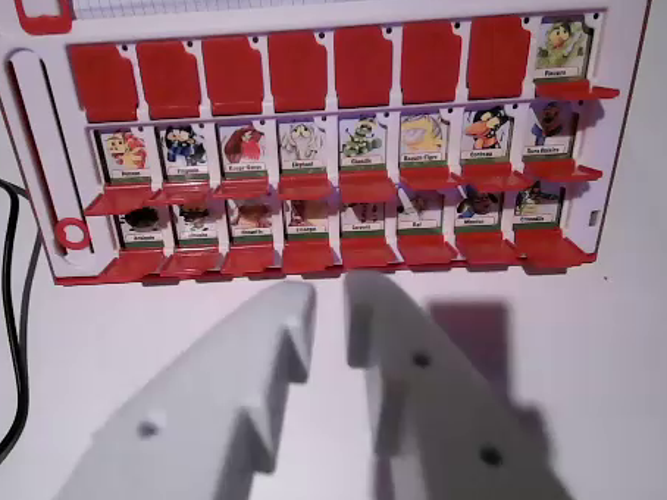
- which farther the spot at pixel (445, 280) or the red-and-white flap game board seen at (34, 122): The spot at pixel (445, 280).
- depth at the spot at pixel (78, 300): 0.29 meters.
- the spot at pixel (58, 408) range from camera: 0.27 meters.
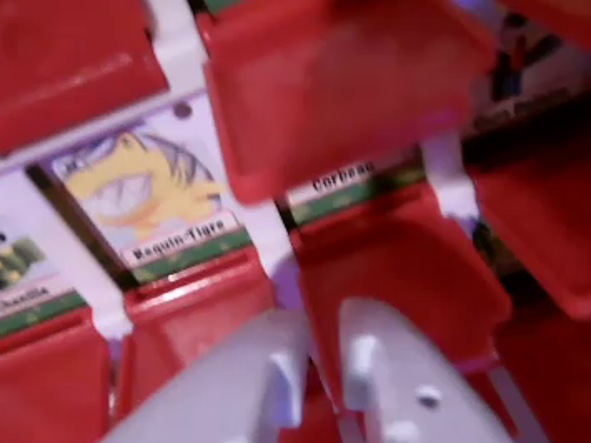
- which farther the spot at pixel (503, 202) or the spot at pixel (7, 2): The spot at pixel (503, 202).
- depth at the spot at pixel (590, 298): 0.07 meters.
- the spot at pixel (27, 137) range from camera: 0.07 meters.
